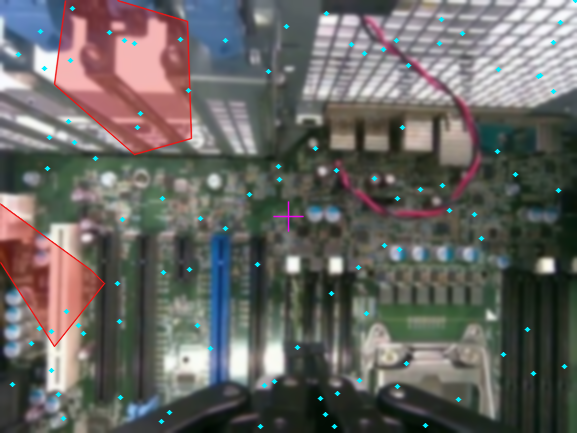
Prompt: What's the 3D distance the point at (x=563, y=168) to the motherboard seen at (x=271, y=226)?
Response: 17.5cm.

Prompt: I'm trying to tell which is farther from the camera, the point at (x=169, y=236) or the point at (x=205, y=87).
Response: The point at (x=169, y=236).

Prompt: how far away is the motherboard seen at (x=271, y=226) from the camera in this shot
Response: 19.9cm.

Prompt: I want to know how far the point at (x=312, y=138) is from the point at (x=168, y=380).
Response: 15.4cm.

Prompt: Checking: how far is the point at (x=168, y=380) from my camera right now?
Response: 19.5cm.

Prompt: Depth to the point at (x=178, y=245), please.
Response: 18.9cm.

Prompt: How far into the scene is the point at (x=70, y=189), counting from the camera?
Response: 19.5cm.

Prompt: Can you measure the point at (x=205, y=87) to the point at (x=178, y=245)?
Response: 11.2cm.

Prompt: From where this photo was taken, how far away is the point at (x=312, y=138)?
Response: 18.7cm.

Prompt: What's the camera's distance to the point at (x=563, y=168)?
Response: 20.7cm.

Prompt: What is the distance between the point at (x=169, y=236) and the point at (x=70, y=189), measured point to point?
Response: 6.0cm.

